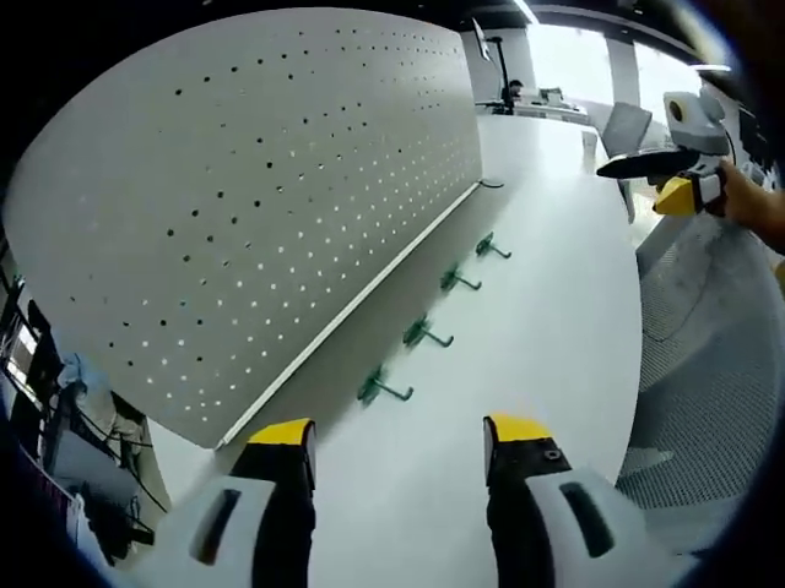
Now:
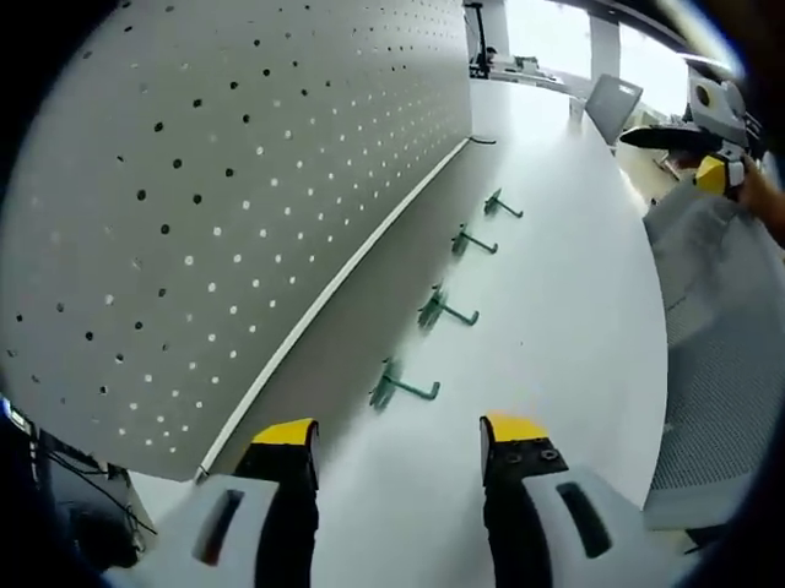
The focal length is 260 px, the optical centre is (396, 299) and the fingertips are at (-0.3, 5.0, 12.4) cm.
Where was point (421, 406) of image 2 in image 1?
[398, 405]
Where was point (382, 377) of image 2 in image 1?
[369, 380]
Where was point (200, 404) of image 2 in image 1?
[233, 387]
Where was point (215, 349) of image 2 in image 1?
[251, 347]
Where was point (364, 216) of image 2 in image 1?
[372, 259]
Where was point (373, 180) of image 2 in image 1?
[380, 229]
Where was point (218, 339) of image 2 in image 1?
[255, 341]
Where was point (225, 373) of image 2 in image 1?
[256, 366]
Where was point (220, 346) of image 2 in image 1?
[255, 345]
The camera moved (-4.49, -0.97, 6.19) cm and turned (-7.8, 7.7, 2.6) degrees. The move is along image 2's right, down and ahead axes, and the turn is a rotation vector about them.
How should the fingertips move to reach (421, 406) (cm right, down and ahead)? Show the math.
In image 1: (398, 405)
Lens distortion: small
Corrected for the turn = (398, 405) rotated by (7.8, -7.7, -2.6) degrees = (367, 367)
Parallax in x = 367 - 421 = -54 px
Pixels from centre = 367 - 396 = -29 px
Depth = (focal length · move right - pixels from centre · move ahead) / parallax = (260 · (-4.49) - (-29) · 6.19) / (-54) = (-1167.4 - (-179.51)) / (-54) = -987.89 / (-54) = 18.3 cm
Right of the camera ≈ 1.9 cm
Down from the camera ≈ 8.0 cm
Offset = (right, down, depth) - fingertips = (1.9, 8.0, 18.3) - (-0.3, 5.0, 12.4) = (2.2, 3.0, 5.9) cm
Between the fingers? no
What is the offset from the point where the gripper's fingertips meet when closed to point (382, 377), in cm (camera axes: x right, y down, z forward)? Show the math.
In image 1: (369, 380)
Lens distortion: small
Corrected for the turn = (369, 380) rotated by (7.8, -7.7, -2.6) degrees = (337, 346)
Parallax in x = 337 - 382 = -45 px
Pixels from centre = 337 - 396 = -59 px
Depth = (focal length · move right - pixels from centre · move ahead) / parallax = (260 · (-4.49) - (-59) · 6.19) / (-45) = (-1167.4 - (-365.21)) / (-45) = -802.19 / (-45) = 17.8 cm
Right of the camera = (x - centre x) · depth / focal length = (382 - 396) · 17.8 / 260 = -1.0 cm
Down from the camera = (y - centre y) · depth / focal length = (377 - 299) · 17.8 / 260 = 5.3 cm
Offset = (right, down, depth) - fingertips = (-1.0, 5.3, 17.8) - (-0.3, 5.0, 12.4) = (-0.7, 0.3, 5.4) cm
Between the fingers? no
